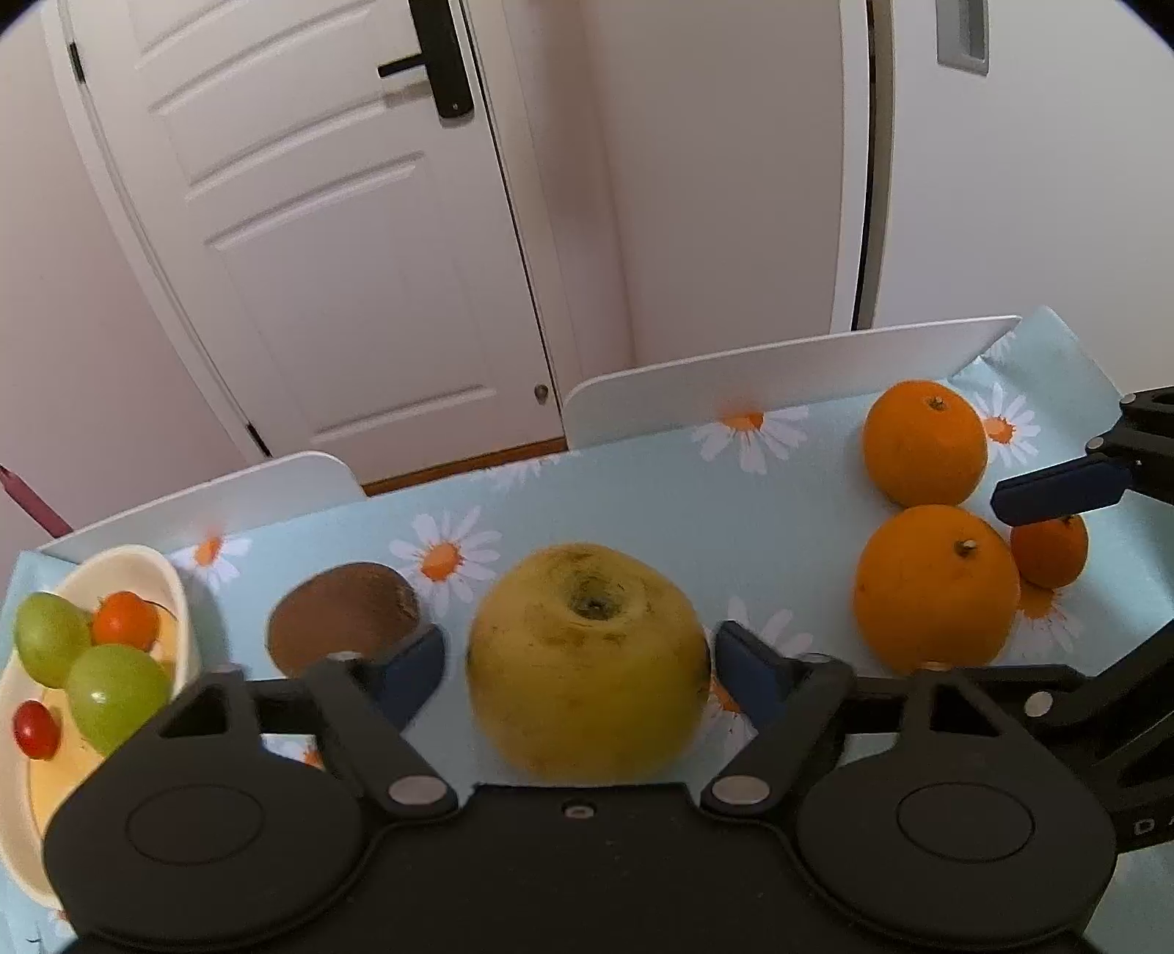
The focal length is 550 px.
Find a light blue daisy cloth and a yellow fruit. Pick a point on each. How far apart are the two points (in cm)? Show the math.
Light blue daisy cloth: at (756, 511), depth ≈ 22.1 cm
Yellow fruit: at (588, 654), depth ≈ 12.3 cm
Difference across the image ≈ 7.8 cm
Depth difference = 22.1 - 12.3 = 9.8 cm
Straight-line distance = √(difference across the image² + depth difference²) = √(7.8² + 9.8²) = 12.5 cm
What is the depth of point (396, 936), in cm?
3.8
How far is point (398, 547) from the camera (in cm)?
23.6
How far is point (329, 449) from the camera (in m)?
1.304
